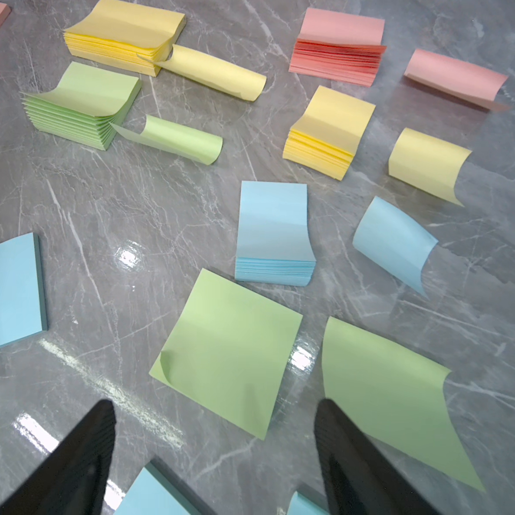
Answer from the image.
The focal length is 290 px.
Would a rule saying the gripper must be to the left of the curled green page at 168,136, in the camera's view, be satisfied?
Answer: no
Sweeping your eyes left to right across the picture, which one do you see second, the pink page at 454,76 or the curled green page at 168,136?
Answer: the pink page
Relative to the gripper in the camera image, which side does the pink page at 454,76 occupy, left or right?
Answer: right
